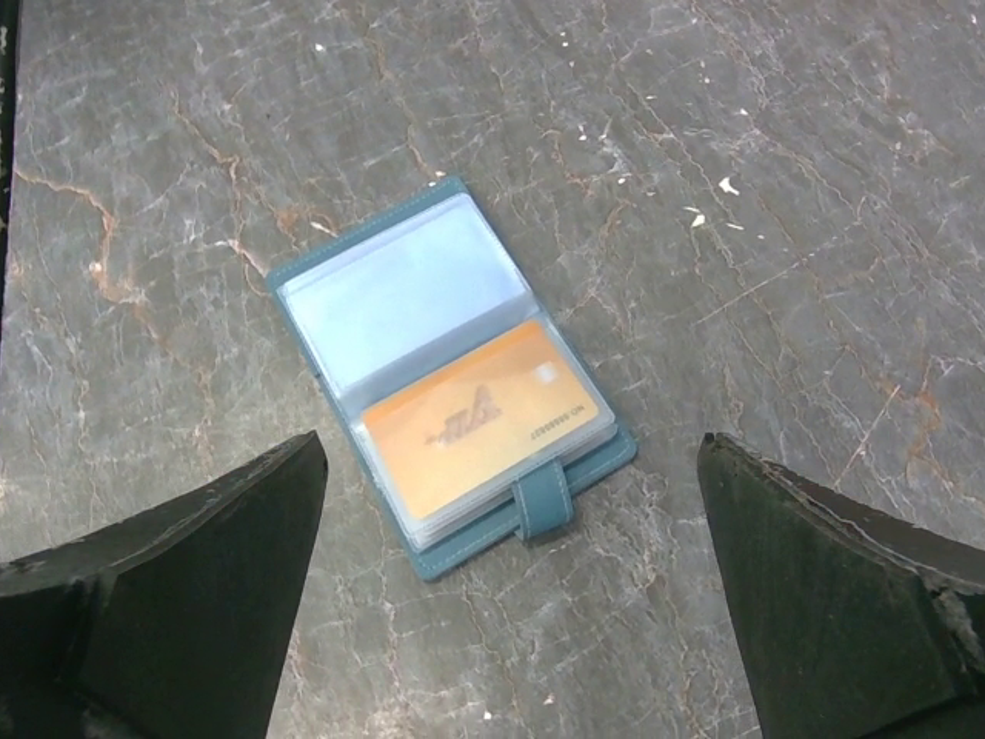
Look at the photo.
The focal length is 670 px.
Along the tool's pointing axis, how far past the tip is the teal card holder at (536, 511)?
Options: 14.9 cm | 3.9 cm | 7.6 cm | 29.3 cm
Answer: 3.9 cm
